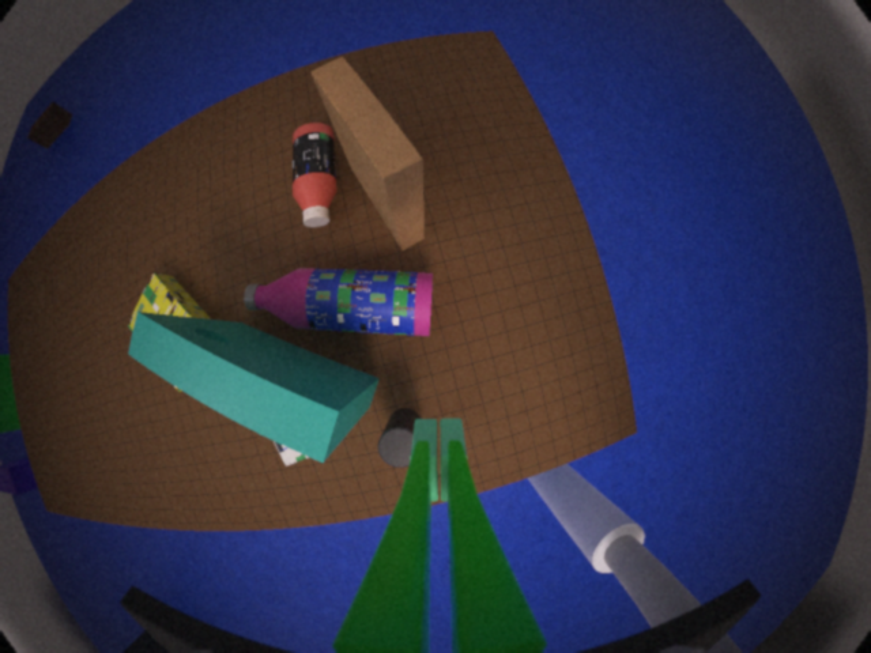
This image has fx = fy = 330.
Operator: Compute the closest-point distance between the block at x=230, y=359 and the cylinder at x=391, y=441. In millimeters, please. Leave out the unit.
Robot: 26
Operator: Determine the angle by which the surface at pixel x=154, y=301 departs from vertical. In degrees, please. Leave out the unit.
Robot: 90
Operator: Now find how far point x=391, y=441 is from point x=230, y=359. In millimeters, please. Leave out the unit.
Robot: 153
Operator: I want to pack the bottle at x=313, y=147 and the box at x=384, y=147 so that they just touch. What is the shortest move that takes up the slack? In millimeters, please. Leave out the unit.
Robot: 16
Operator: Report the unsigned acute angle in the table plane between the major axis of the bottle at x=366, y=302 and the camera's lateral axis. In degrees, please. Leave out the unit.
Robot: 3
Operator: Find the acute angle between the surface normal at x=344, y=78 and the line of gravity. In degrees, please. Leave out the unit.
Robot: 0
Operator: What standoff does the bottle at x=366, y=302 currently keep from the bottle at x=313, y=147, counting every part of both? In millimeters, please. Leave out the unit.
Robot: 55
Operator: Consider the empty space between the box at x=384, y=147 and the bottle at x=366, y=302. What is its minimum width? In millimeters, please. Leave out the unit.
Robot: 32
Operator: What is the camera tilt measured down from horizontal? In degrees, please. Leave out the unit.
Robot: 87
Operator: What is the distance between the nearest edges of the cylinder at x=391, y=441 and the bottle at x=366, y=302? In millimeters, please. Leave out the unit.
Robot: 83
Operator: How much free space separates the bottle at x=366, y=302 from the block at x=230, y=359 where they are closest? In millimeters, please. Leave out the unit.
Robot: 22
